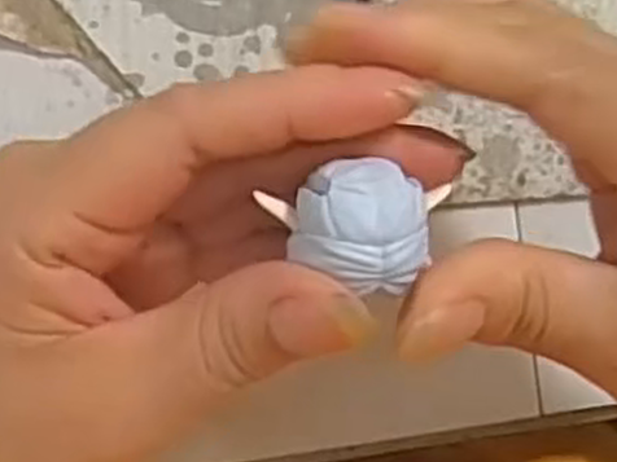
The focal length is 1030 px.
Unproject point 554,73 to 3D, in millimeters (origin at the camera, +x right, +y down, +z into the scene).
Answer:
(45, -29, 187)

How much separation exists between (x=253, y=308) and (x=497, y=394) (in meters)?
0.147

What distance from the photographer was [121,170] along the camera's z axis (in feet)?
0.605

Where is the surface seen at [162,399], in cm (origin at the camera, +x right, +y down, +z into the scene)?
(-2.7, 3.1, 19.4)

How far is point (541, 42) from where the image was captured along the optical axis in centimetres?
18.8

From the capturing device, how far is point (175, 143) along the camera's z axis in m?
0.184

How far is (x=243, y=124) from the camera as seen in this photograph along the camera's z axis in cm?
18.5

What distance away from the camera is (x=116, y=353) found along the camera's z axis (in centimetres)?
19.4

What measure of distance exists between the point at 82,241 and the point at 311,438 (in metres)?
0.144

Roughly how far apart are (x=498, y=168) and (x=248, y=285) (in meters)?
0.132

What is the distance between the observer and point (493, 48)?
18.7 cm

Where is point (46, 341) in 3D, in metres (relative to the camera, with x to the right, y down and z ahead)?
(-0.048, 0.020, 0.193)

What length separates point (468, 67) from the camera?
0.188 meters

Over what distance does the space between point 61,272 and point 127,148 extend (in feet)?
0.089

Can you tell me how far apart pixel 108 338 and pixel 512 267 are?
7.7 centimetres

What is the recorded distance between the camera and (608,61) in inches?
7.45

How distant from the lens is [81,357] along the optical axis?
193 millimetres

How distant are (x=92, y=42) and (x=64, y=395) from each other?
128 mm
